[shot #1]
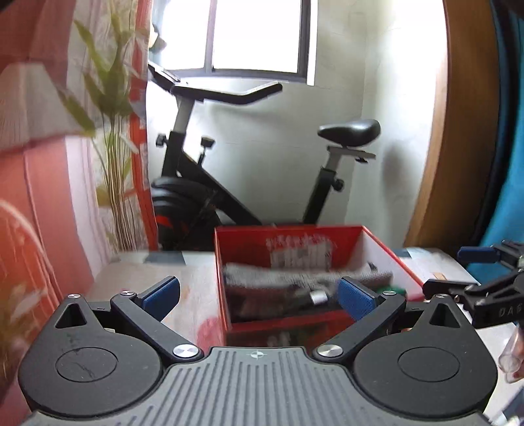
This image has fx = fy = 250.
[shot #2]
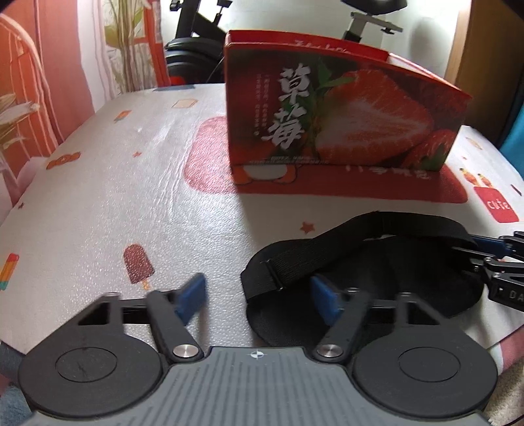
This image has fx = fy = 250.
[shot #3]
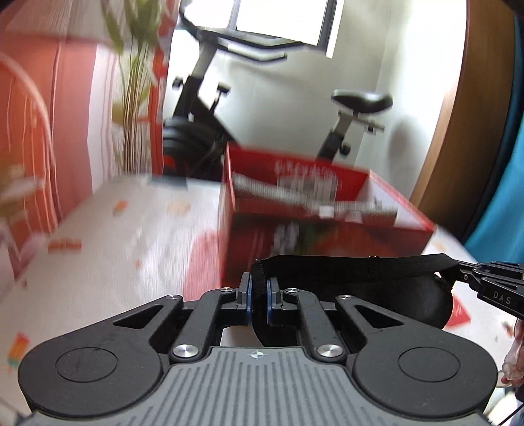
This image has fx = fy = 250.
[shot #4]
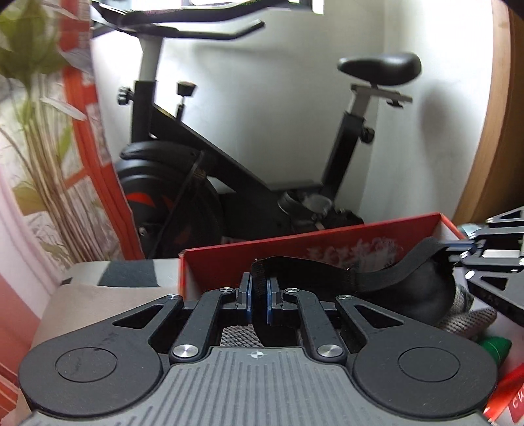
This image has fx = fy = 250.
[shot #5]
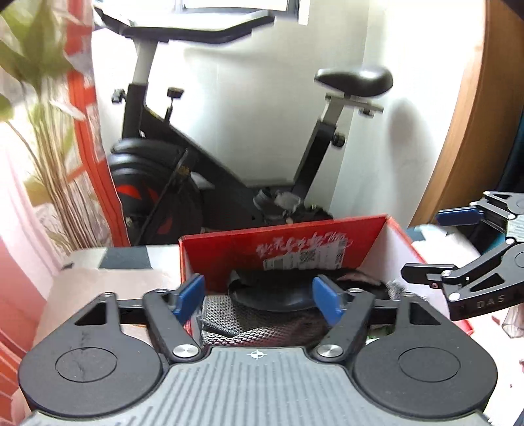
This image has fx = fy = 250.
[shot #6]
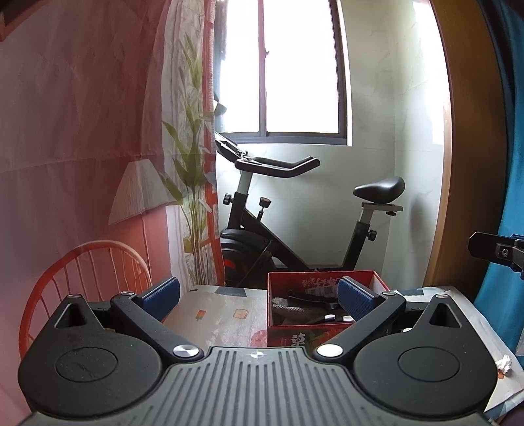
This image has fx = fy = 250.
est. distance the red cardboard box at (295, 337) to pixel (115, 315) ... 16.6 inches.
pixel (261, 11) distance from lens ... 45.8 inches.
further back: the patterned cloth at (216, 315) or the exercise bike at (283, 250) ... The exercise bike.
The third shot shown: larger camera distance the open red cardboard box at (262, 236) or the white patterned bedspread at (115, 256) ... The white patterned bedspread.
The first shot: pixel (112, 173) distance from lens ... 19.9 inches.
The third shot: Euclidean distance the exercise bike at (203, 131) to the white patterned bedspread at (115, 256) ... 26.1 inches.
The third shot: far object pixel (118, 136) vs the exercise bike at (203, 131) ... The exercise bike at (203, 131).
